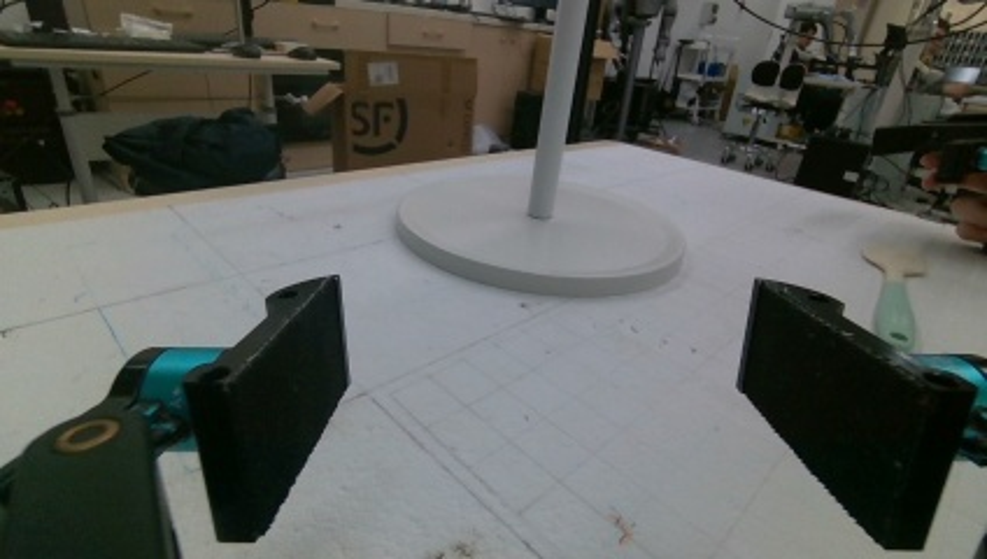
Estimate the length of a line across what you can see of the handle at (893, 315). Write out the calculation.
Physical size ≈ 2.2 cm
Edges: (876, 315), (913, 315)
Apparent size = 913 − 876 = 37 px
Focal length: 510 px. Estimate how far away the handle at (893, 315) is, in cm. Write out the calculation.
Depth = focal length × physical size ÷ apparent size = 510 × 2.2 ÷ 37 = 30.3 cm
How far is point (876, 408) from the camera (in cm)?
6.4
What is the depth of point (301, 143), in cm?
207.4
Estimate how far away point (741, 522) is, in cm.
16.3
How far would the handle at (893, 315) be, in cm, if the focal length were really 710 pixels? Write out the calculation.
Depth = focal length × physical size ÷ apparent size = 710 × 2.2 ÷ 37 = 42.2 cm
